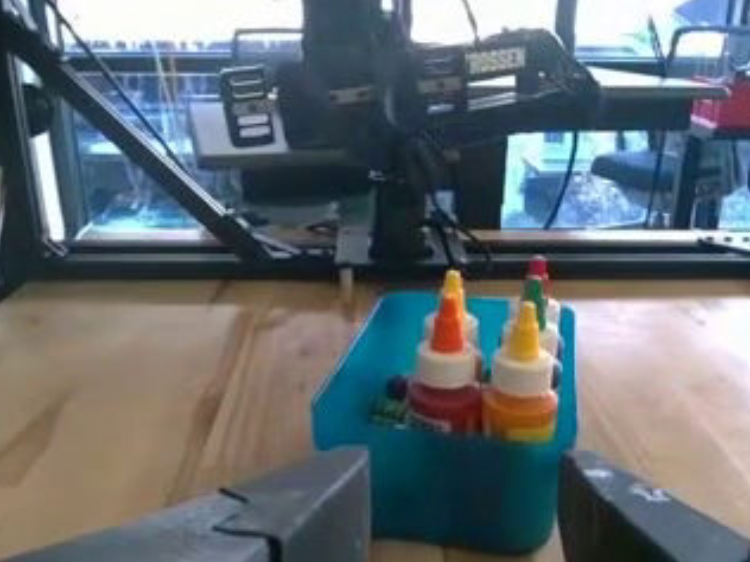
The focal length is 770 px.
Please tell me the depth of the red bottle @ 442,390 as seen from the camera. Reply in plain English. The estimated depth of the red bottle @ 442,390 from the camera is 35.1 cm.
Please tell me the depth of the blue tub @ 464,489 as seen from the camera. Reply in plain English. The estimated depth of the blue tub @ 464,489 from the camera is 35.5 cm.
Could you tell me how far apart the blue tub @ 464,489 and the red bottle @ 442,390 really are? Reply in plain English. The estimated distance from the red bottle @ 442,390 to the blue tub @ 464,489 is 4.7 cm.
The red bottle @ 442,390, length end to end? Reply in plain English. The true length of the red bottle @ 442,390, not its pixel size, is 6.0 cm.
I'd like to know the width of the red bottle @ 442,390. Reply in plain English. To fit around the red bottle @ 442,390, the fingers should spread 2.7 cm.
